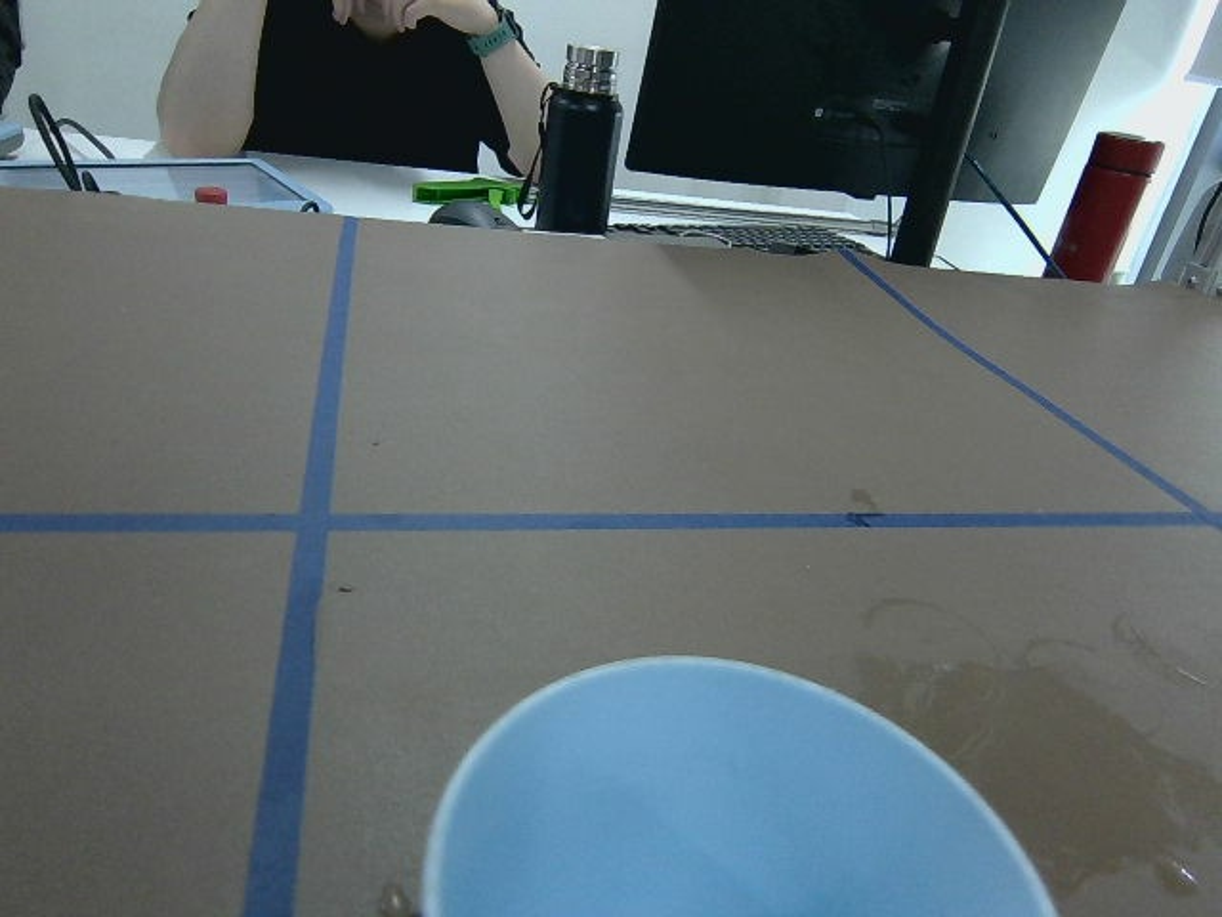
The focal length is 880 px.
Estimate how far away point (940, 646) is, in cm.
29.6
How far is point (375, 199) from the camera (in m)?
1.087
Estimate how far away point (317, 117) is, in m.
1.216
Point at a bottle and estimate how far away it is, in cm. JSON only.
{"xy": [583, 109], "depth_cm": 79.2}
